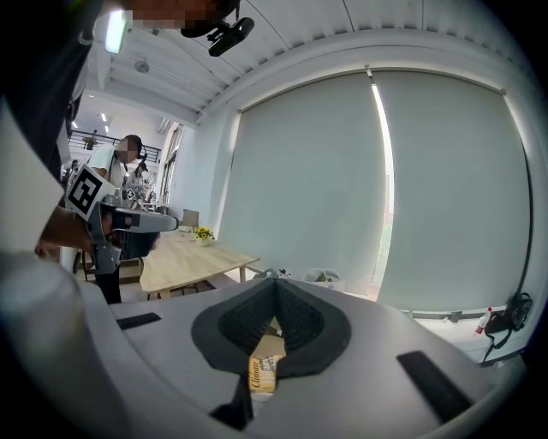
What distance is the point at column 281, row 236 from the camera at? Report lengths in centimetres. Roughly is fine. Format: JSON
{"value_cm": 120}
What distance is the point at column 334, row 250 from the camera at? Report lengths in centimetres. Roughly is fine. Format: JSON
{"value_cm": 94}
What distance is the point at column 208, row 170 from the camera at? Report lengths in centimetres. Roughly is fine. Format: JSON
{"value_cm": 166}
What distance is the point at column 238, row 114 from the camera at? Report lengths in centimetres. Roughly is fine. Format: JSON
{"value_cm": 168}
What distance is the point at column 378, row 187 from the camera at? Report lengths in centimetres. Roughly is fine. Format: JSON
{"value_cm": 77}
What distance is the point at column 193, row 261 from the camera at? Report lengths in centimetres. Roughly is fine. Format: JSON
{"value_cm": 73}
